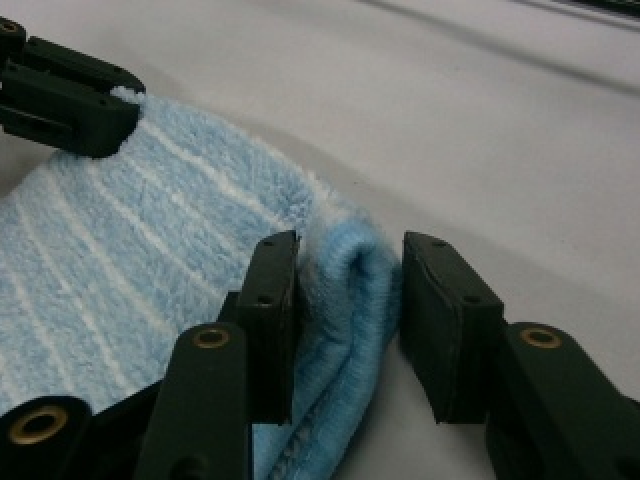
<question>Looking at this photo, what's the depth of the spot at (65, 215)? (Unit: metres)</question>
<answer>About 0.137m.</answer>
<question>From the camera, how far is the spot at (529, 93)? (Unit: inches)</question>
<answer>5.1in from the camera.</answer>
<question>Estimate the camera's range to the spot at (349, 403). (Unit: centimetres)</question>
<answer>8.3cm from the camera.</answer>
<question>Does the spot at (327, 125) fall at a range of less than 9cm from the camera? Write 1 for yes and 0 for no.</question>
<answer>0</answer>
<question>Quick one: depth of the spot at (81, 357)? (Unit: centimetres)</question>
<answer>Approximately 10.0cm.</answer>
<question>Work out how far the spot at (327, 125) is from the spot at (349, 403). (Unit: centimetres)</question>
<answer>Looks like 9.5cm.</answer>
